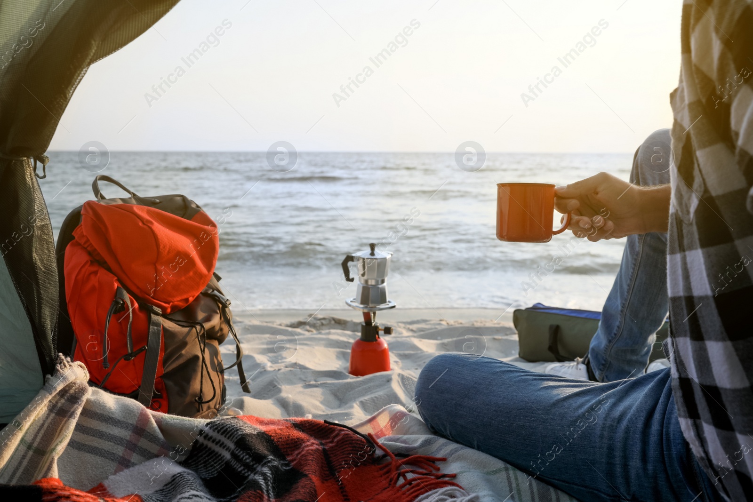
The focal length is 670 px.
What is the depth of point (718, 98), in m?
0.72
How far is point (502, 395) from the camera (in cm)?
103.5
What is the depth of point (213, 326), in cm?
138.3
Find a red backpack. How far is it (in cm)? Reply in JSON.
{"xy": [147, 299], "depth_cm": 126.4}
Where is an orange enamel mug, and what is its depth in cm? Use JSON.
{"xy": [526, 212], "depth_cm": 105.2}
